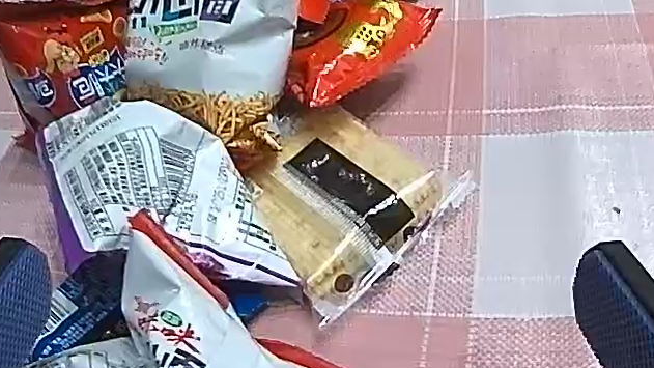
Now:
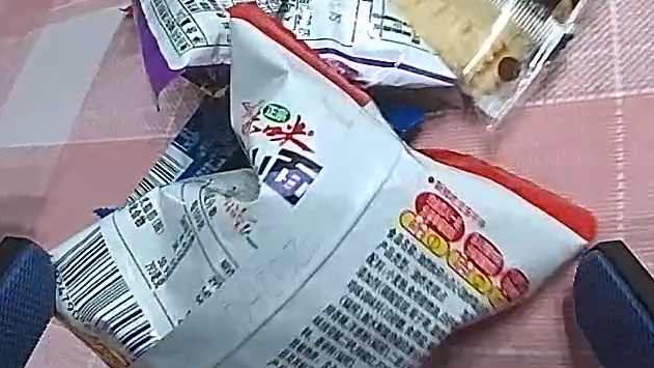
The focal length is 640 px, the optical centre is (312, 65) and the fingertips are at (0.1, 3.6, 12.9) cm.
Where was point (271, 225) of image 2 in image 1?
out of view
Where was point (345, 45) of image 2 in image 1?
[216, 242]
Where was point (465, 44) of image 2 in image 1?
[312, 257]
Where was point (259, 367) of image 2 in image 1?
out of view
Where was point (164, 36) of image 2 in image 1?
[78, 217]
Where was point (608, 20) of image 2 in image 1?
[431, 253]
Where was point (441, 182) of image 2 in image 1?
out of view
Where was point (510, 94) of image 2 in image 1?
[342, 302]
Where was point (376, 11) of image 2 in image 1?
[245, 219]
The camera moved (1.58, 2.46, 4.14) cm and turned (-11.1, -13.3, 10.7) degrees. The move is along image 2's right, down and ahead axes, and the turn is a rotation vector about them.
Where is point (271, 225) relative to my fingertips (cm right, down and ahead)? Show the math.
In image 1: out of view, so can't triangulate
Depth by eye: about 11.1 cm
Right of the camera = (x - centre x) * depth / focal length = (271 - 312) * 11.1 / 640 = -0.7 cm
Down from the camera = (y - centre y) * depth / focal length = (225 - 65) * 11.1 / 640 = 2.8 cm
Offset = (right, down, depth) - fingertips = (-0.7, 2.8, 11.1) - (0.1, 3.6, 12.9) = (-0.8, -0.8, -1.8) cm
Would the fingertips close on that exact spot? maybe
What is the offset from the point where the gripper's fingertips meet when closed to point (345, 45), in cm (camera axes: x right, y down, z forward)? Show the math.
In image 1: (216, 242)
Lens distortion: too large to triangulate
Depth by eye: about 16.8 cm
Right of the camera = (x - centre x) * depth / focal length = (345 - 312) * 16.8 / 640 = 0.9 cm
Down from the camera = (y - centre y) * depth / focal length = (45 - 65) * 16.8 / 640 = -0.5 cm
Offset = (right, down, depth) - fingertips = (0.9, -0.5, 16.8) - (0.1, 3.6, 12.9) = (0.8, -4.1, 3.9) cm
Would the fingertips close on that exact spot? no
